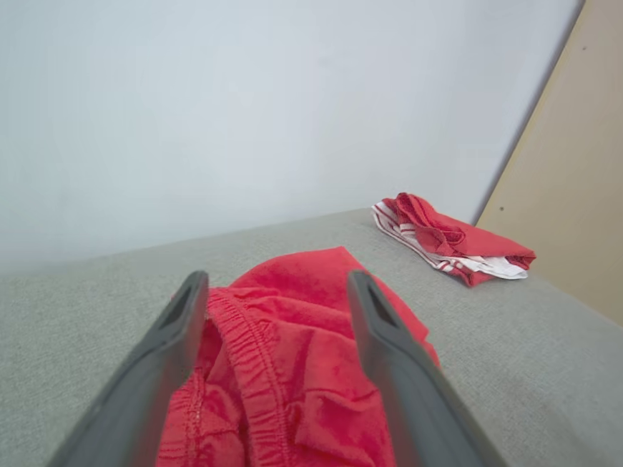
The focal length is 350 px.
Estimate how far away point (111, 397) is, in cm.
6.6
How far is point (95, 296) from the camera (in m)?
0.264
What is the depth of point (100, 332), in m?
0.230
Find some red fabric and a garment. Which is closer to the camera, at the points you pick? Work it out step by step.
Red fabric: at (275, 448), depth ≈ 13.4 cm
Garment: at (462, 249), depth ≈ 40.6 cm
Compare the depths: 13.4 < 40.6
Closer to the camera: red fabric
